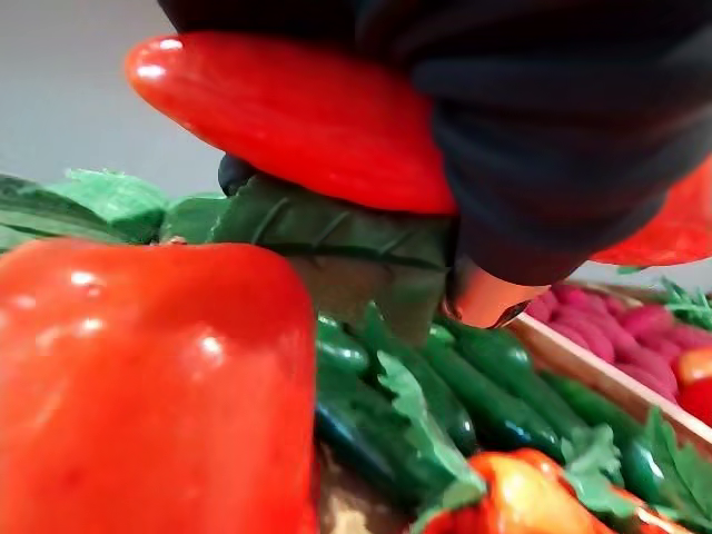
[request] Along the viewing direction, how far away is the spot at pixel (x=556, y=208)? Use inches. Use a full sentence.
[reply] The estimated depth of the spot at pixel (x=556, y=208) from the camera is 2.7 inches.
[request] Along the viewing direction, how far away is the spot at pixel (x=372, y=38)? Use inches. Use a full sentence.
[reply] The estimated depth of the spot at pixel (x=372, y=38) from the camera is 2.5 inches.
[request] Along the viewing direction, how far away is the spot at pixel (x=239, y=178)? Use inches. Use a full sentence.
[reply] The estimated depth of the spot at pixel (x=239, y=178) from the camera is 3.7 inches.
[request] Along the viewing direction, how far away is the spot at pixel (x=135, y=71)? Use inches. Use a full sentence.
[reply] The estimated depth of the spot at pixel (x=135, y=71) from the camera is 3.3 inches.
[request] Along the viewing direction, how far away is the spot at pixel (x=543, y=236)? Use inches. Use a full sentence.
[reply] The estimated depth of the spot at pixel (x=543, y=236) from the camera is 2.9 inches.
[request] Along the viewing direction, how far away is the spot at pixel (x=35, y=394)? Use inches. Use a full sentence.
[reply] The estimated depth of the spot at pixel (x=35, y=394) from the camera is 2.6 inches.
